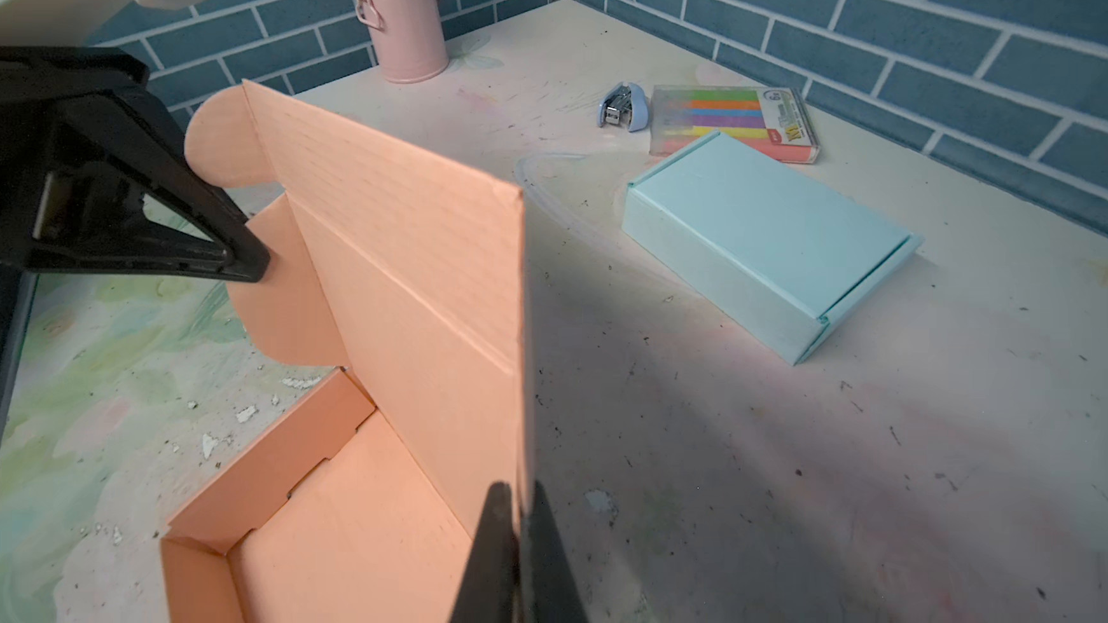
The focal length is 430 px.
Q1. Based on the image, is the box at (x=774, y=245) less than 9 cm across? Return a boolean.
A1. false

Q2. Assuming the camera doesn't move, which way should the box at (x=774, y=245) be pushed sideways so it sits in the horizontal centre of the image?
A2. left

